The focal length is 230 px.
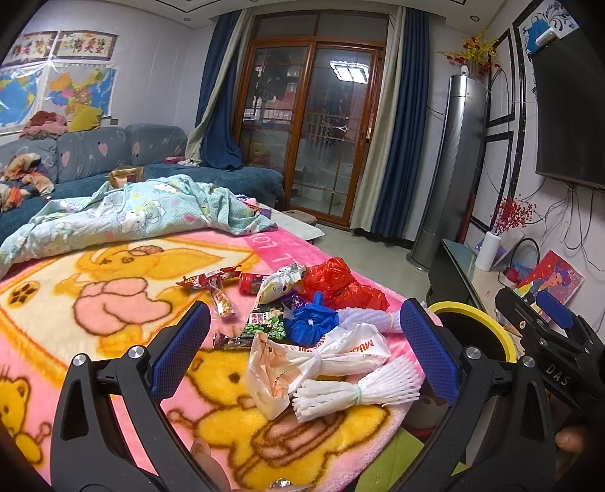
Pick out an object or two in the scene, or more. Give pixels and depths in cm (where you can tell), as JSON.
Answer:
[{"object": "blue sofa", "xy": [114, 159], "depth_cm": 176.7}, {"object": "red bag", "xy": [340, 282], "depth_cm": 33.8}, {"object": "white foam net", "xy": [359, 388]}, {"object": "crumpled light-blue quilt", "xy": [132, 216], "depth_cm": 43.9}, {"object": "pink cartoon blanket", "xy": [114, 288], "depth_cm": 28.9}, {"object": "white plastic bag", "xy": [333, 358], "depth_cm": 22.6}]

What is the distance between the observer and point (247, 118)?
2.635 meters

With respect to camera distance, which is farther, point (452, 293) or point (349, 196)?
point (349, 196)

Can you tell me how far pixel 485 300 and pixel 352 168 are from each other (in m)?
2.020

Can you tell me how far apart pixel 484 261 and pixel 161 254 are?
1347 mm

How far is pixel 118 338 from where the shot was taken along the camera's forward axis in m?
0.211

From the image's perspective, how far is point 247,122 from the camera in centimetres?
265.9

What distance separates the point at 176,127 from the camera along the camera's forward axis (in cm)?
259.7

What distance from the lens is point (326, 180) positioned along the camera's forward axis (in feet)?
8.598

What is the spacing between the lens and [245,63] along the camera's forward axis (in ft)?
7.490

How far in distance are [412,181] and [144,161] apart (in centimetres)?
294.2

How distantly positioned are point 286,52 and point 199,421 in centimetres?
319.1

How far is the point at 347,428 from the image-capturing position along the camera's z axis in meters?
0.174

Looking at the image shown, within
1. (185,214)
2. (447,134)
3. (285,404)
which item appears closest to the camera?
(285,404)

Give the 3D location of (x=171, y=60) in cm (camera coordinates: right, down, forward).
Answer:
(-187.4, -258.1, 216.6)

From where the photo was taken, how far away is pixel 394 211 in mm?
2096

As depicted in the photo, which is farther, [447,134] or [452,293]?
[447,134]

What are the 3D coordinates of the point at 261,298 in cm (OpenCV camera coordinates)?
(-5.5, 7.7, 30.5)
